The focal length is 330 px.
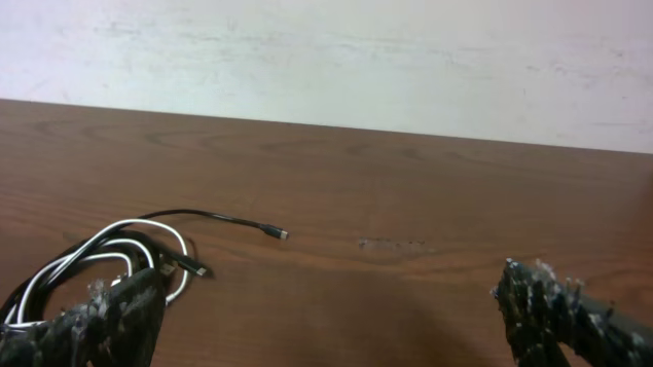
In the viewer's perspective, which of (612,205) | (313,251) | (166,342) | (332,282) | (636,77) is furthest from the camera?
(636,77)

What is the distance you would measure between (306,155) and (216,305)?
28.5 cm

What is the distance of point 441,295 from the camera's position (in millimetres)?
306

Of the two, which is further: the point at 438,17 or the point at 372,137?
the point at 372,137

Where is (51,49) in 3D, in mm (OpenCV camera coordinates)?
(-492, -240, 585)

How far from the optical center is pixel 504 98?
1.783 ft

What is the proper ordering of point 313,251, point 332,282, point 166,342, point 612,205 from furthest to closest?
1. point 612,205
2. point 313,251
3. point 332,282
4. point 166,342

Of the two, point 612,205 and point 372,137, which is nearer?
point 612,205

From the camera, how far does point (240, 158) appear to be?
49.7cm

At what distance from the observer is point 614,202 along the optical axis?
1.500 ft

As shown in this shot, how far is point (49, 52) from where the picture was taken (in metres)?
0.59

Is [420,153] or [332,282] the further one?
[420,153]

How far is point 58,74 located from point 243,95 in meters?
0.36

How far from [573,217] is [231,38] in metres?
0.56

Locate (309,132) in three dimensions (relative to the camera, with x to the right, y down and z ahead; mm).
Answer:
(-31, -91, 594)

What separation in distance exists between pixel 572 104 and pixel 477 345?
18.30 inches

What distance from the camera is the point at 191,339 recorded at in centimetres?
25.6

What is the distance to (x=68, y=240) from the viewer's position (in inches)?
13.21

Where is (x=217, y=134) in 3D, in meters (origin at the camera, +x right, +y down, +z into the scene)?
(-0.185, -0.084, 0.564)

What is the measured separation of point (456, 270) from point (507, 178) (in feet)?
0.77

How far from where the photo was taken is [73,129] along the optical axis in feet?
1.81

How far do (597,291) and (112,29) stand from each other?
0.76 metres

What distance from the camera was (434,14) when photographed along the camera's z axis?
491 mm
